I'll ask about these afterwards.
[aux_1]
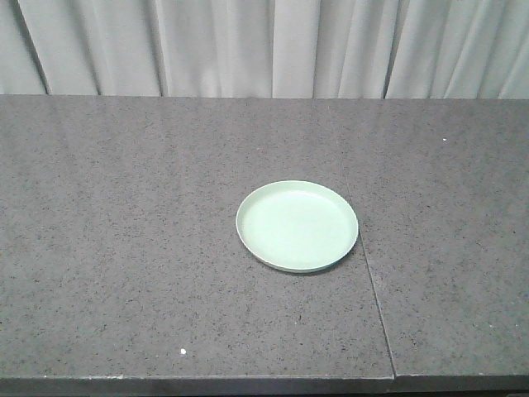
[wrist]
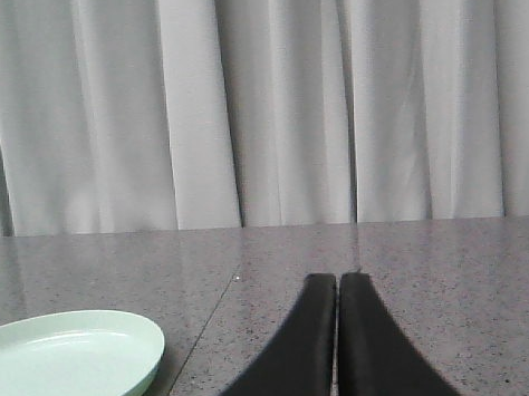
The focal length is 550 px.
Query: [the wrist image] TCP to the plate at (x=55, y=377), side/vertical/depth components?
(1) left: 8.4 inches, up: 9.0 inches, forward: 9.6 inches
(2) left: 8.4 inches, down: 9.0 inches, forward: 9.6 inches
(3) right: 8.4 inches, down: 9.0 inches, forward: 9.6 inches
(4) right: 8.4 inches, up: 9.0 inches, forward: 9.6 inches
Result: (2) left: 8.4 inches, down: 9.0 inches, forward: 9.6 inches
